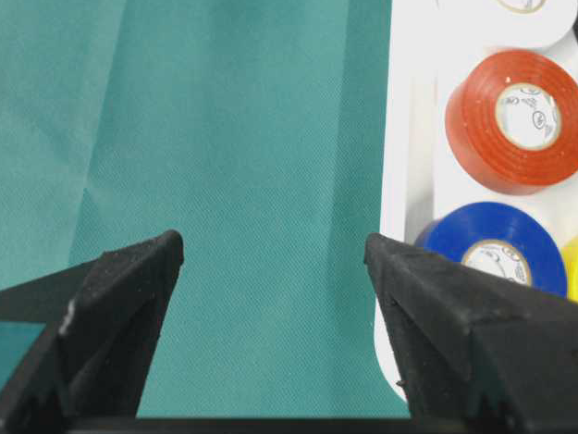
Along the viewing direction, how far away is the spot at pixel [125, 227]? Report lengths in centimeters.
27.6 centimeters from the camera.
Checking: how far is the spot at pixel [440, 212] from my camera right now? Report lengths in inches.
I'd say 12.1 inches.
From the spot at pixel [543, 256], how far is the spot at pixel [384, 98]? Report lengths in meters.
Looks like 0.113 meters.
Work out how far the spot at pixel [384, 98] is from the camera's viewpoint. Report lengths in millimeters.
319 millimeters, roughly.
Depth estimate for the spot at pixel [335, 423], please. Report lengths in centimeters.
Depth: 8.2 centimeters.
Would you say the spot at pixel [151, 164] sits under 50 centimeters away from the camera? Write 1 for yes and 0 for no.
1
